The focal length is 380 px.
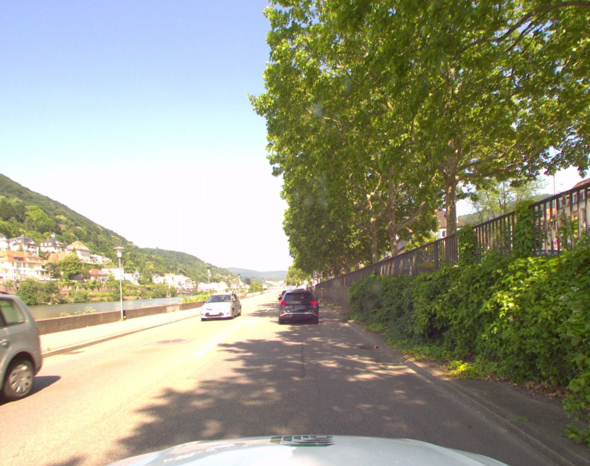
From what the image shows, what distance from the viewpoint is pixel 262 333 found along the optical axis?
13121 mm

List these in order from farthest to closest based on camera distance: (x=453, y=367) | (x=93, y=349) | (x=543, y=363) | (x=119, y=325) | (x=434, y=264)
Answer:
(x=119, y=325) > (x=93, y=349) > (x=434, y=264) > (x=453, y=367) > (x=543, y=363)

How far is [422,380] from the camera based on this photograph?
6.08 meters

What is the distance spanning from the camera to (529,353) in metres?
4.96

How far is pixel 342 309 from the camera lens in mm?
24696

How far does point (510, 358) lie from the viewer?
5165mm

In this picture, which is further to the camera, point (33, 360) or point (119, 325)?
point (119, 325)

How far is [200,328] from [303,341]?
6.49 metres

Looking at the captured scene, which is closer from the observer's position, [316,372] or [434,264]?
[316,372]

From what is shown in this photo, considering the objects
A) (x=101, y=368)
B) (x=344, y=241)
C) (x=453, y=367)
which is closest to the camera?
(x=453, y=367)

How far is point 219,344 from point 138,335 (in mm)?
5620

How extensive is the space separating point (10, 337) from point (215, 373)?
3150 mm

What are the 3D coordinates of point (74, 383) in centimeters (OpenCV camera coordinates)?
(-384, 259, 636)

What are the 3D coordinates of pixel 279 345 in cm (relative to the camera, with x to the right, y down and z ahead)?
(-42, 305, 1015)

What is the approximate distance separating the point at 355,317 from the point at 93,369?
11.3 m

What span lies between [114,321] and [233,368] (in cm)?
1548

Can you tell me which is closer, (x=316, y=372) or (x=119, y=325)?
(x=316, y=372)

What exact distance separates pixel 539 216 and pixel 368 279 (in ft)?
38.6

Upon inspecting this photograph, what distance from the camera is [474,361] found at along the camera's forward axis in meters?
6.24

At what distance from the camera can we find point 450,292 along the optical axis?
720 cm

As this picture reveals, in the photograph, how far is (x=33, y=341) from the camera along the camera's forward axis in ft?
19.2

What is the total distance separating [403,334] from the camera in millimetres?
9415

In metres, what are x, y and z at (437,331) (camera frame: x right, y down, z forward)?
(3.13, 2.13, 8.15)
